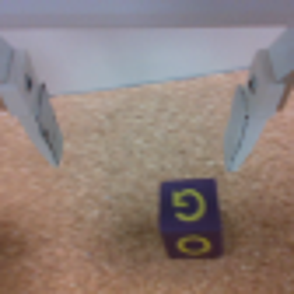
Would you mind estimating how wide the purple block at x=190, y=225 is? Around 3.1 centimetres, I'd say.
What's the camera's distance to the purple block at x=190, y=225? It's 20.2 centimetres away.
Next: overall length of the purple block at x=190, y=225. Approximately 4.5 centimetres.
